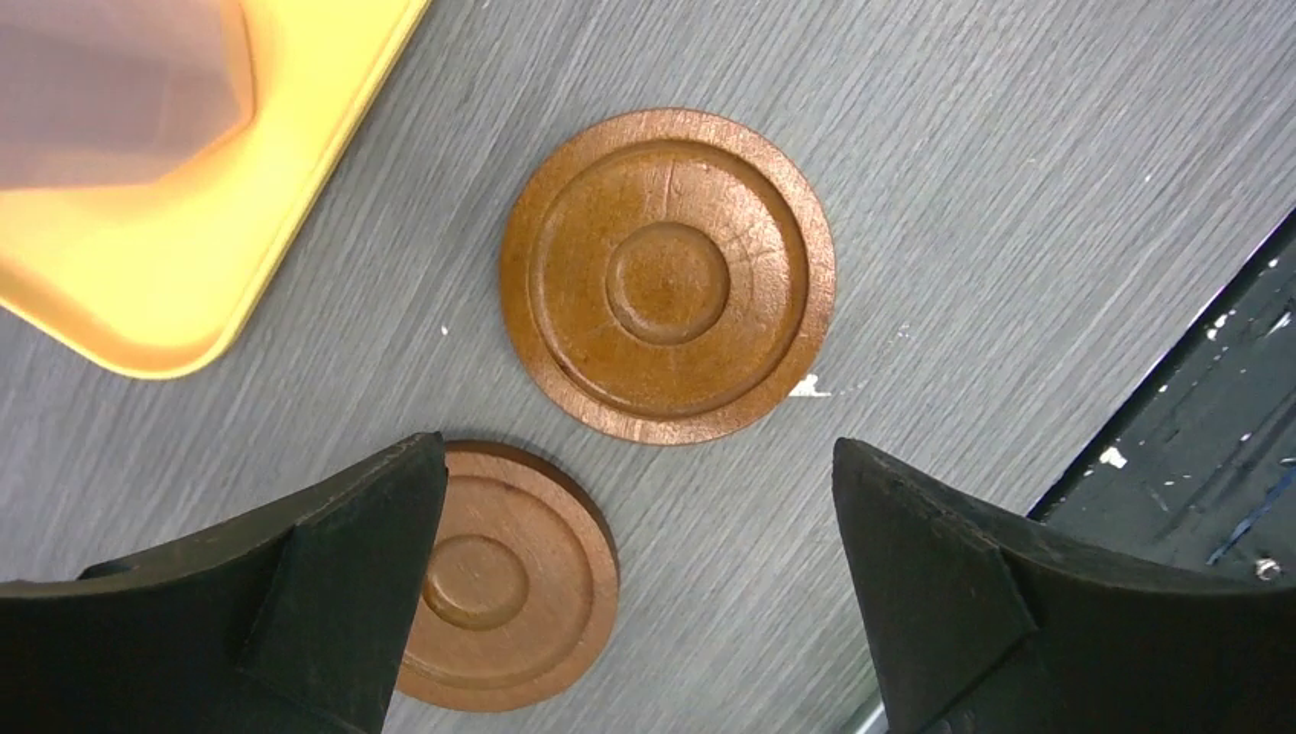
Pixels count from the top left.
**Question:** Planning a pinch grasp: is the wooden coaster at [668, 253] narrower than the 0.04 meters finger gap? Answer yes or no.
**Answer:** no

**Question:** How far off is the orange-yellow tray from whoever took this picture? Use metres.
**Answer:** 0.223 meters

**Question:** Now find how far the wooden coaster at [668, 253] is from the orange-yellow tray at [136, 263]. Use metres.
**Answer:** 0.181 meters

